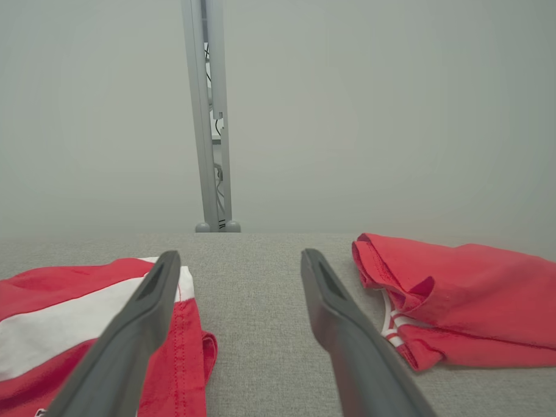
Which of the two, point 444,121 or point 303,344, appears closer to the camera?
point 303,344

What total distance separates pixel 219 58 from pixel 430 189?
1.767 feet

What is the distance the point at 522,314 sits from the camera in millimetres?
251

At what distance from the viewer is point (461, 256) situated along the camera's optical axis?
0.31m

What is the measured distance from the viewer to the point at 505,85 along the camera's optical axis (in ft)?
2.15

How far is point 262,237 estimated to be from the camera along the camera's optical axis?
0.44 m

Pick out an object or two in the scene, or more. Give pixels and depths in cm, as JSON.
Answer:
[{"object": "shorts", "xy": [48, 306], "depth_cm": 18.3}, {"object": "red garment", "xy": [467, 294], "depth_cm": 23.8}]

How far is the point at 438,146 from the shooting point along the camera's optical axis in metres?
0.69

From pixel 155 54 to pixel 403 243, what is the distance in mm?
592

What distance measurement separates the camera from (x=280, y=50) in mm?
627

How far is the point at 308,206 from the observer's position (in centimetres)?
73.7

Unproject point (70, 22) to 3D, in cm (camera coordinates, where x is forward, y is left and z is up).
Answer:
(57.6, 42.0, 38.0)

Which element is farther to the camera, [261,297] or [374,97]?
[374,97]

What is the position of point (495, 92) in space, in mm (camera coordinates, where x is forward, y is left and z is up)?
(661, -427, 227)

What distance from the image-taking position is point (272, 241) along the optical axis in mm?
423

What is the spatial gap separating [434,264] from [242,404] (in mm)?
210

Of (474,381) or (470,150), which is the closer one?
(474,381)

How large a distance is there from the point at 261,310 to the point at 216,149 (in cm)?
49.3
